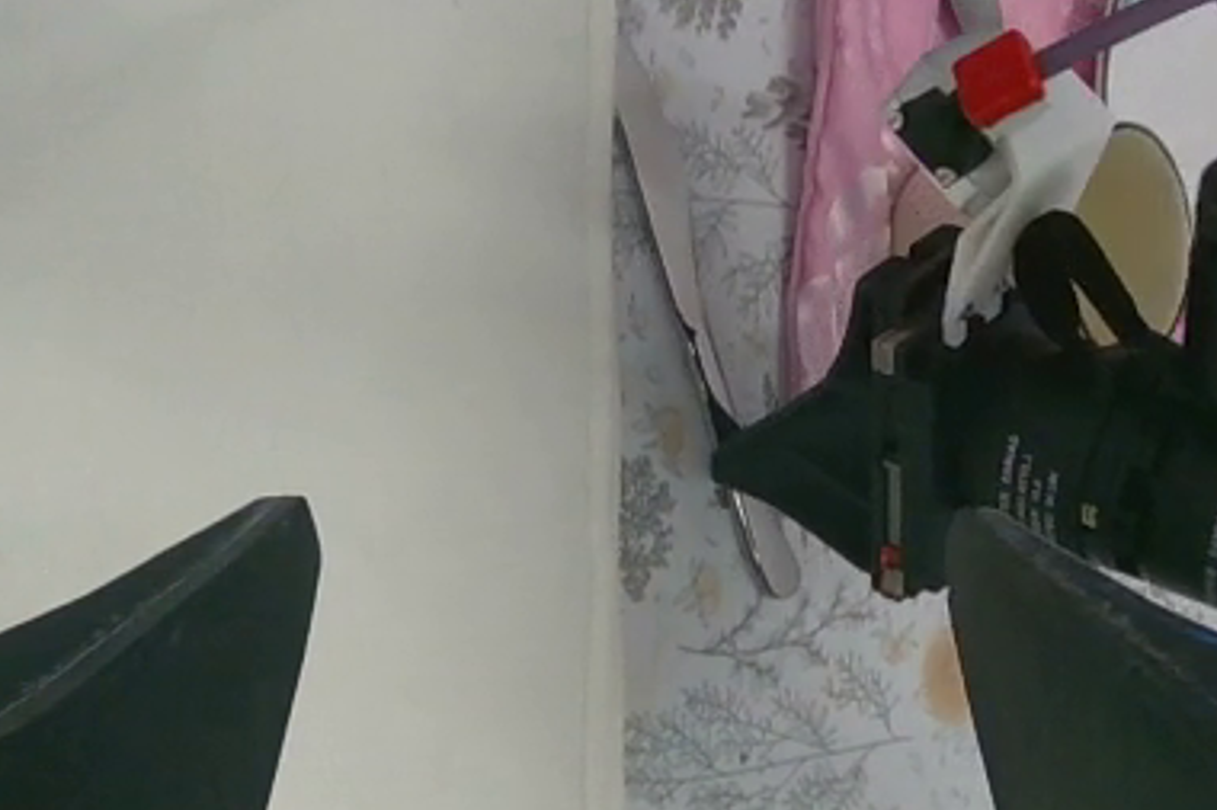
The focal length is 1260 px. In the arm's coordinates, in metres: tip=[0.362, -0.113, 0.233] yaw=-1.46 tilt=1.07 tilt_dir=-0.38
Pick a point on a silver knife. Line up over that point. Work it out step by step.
Silver knife: at (651, 142)
Going straight down, the gripper lands at: (68, 455)
Gap right in the picture ~ 0.186 m
Gap up in the picture ~ 0.101 m
Picture right, in the arm's axes = (cos(yaw), sin(yaw)) = (cos(-1.46), sin(-1.46)) = (0.111, -0.994)
Picture up, in the arm's axes = (-sin(yaw), cos(yaw)) = (0.994, 0.111)
Move = gap right * picture right + gap up * picture up = 0.186 * (0.111, -0.994) + 0.101 * (0.994, 0.111) = (0.121, -0.174) m
Goal = tip + move = (0.362, -0.113) + (0.121, -0.174) = (0.483, -0.287) m
Length of the move = sqrt(0.121**2 + (-0.174)**2) = 0.212 m
Lined up to begin with (within 0.02 m)? 0.212 >= 0.02, so no
